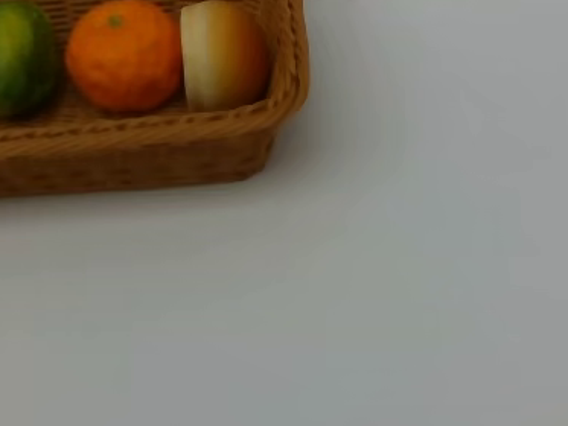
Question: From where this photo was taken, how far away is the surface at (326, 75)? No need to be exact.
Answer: 556 mm from the camera.

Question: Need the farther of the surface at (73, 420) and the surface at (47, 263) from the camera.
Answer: The surface at (47, 263) is more distant.

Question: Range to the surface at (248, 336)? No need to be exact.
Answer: Maybe 420 mm.

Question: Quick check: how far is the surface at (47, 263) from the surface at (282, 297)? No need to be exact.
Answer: Estimated: 122 mm.

